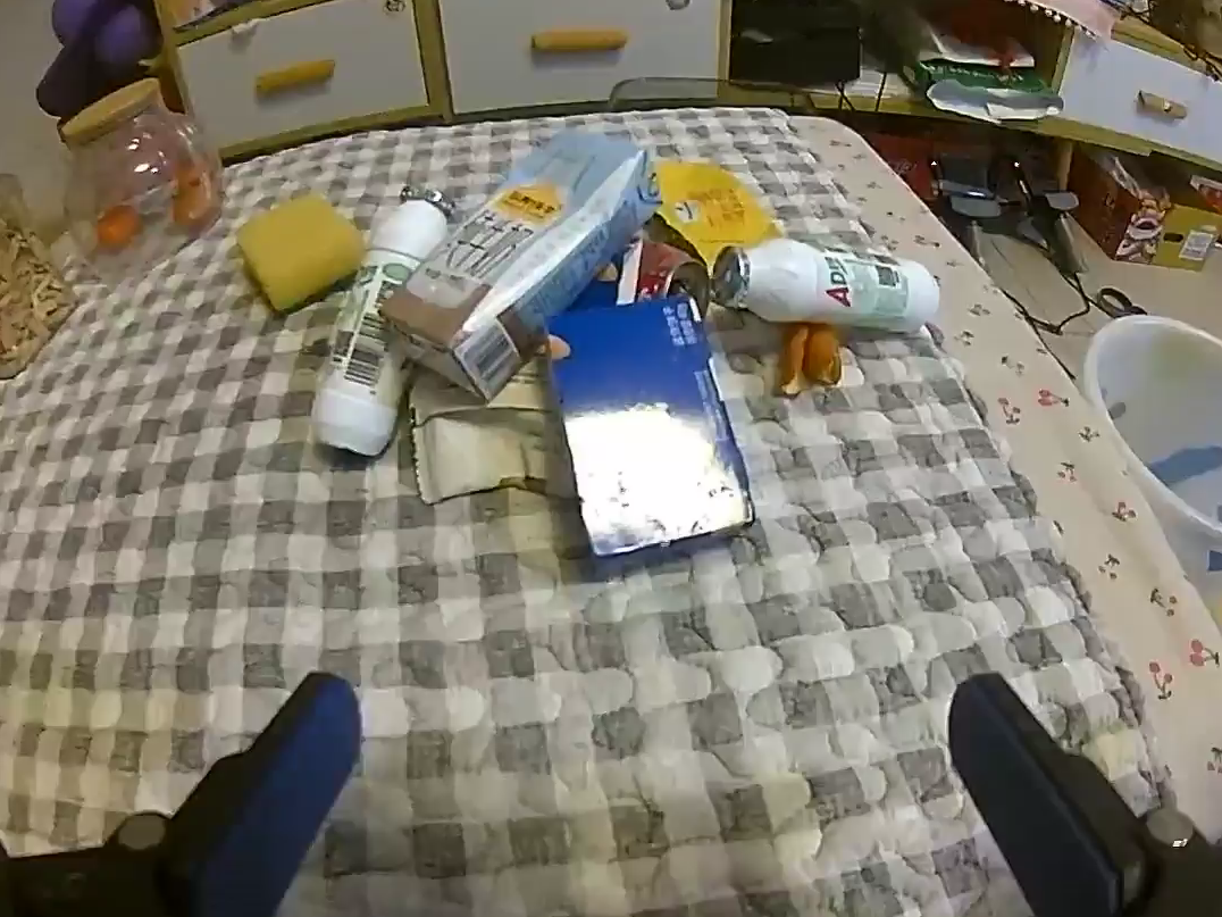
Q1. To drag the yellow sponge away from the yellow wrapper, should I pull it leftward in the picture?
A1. Yes.

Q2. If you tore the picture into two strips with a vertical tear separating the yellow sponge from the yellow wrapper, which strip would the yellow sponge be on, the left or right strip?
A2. Left.

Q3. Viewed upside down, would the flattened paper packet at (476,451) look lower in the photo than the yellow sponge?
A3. No.

